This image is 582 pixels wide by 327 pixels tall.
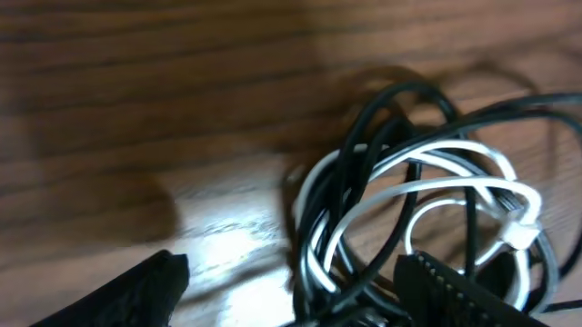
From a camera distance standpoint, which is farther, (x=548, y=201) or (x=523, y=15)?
(x=548, y=201)

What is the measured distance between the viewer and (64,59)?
0.279ft

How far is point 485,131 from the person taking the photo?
141mm

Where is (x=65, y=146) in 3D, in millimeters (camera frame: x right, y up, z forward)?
(-71, 5, 91)

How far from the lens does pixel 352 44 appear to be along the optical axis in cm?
11.0

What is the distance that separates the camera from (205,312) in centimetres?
12.1

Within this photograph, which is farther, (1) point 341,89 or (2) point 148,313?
(1) point 341,89

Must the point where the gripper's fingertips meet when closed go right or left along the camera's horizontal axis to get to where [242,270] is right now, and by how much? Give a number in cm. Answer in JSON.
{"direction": "left", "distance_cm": 2.0}

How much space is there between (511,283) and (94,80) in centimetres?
20.2

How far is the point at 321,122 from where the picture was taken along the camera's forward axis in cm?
11.4

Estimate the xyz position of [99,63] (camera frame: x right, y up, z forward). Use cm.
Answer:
(-5.8, 3.0, 8.8)

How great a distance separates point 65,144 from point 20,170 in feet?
0.048

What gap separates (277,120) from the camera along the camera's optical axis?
0.109 metres

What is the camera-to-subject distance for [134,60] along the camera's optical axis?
0.090 m

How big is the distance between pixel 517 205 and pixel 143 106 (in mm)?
162

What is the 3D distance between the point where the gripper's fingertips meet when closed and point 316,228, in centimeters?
2.3

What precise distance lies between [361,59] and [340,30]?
1.4 centimetres

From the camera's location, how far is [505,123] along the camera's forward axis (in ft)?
0.472

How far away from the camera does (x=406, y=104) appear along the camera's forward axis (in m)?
0.124

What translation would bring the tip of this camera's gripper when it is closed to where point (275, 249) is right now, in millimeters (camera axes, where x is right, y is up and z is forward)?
(-7, -2, 28)

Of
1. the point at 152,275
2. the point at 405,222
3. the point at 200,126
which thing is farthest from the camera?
the point at 405,222

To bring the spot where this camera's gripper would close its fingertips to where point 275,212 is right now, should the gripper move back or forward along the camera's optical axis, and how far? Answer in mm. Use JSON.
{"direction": "forward", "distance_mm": 23}

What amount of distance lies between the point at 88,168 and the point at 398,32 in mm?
121

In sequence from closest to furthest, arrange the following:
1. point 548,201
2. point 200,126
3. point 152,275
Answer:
1. point 152,275
2. point 200,126
3. point 548,201

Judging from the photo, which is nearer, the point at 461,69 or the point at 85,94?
the point at 85,94

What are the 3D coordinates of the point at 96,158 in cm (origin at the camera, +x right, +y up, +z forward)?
(-6.3, 0.2, 9.4)

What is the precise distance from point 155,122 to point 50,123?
29 mm
